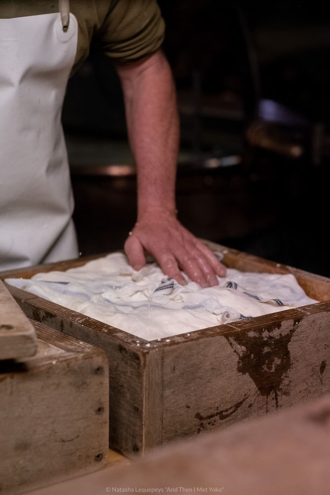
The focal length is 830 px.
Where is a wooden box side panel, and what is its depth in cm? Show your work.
Location: (122, 373)
Edge pixels: (11, 287), (161, 434)
Size in the image = sqrt((161 - 11)^2 + (434 - 287)^2) = 210 px
Physical size: about 31.0 cm
Distance from the camera = focal length * physical size / size in the image = 830 * 31.0 / 210 = 122.5 cm
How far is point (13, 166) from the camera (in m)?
1.721
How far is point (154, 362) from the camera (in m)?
1.193
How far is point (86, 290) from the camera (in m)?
1.535
